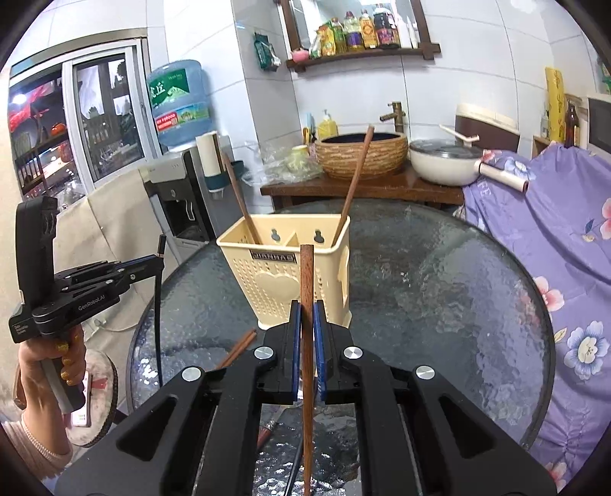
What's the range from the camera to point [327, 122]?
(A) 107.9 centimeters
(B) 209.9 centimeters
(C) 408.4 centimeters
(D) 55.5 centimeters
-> A
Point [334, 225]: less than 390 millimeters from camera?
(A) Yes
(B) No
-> A
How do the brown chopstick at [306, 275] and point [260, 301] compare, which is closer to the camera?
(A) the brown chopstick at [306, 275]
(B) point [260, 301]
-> A
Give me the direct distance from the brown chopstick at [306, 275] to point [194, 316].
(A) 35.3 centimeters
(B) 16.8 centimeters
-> A
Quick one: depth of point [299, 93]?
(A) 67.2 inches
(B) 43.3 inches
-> B
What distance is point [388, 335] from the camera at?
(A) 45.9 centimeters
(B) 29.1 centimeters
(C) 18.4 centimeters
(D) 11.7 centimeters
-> B
